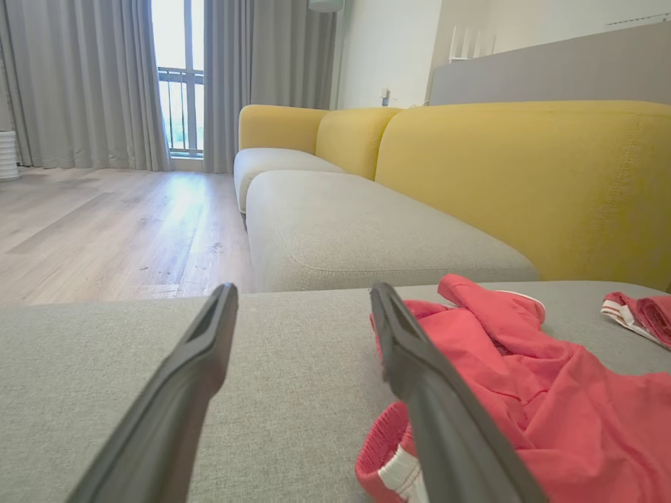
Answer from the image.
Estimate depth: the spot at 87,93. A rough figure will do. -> It's roughly 290 cm from the lens.
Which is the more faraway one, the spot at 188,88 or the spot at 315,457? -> The spot at 188,88, it's more distant.
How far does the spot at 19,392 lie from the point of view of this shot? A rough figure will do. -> Approximately 22 cm.
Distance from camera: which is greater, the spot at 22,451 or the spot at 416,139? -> The spot at 416,139 is more distant.
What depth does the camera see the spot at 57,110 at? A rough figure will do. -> Roughly 286 cm from the viewpoint.
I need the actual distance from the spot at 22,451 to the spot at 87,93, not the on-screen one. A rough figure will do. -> The distance is about 377 cm.
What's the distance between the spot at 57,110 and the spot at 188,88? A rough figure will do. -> Approximately 120 cm.
